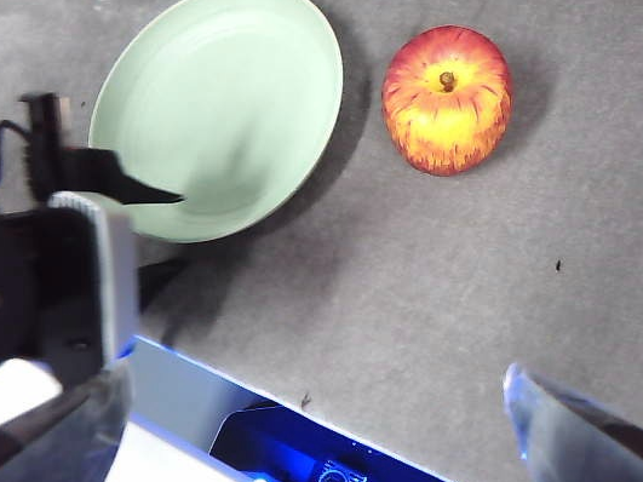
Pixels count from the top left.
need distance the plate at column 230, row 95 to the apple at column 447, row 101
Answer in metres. approx. 0.197 m
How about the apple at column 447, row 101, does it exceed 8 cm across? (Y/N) N
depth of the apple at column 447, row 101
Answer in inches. approx. 10.9 in
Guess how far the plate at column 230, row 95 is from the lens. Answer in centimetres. approx. 41.4 cm
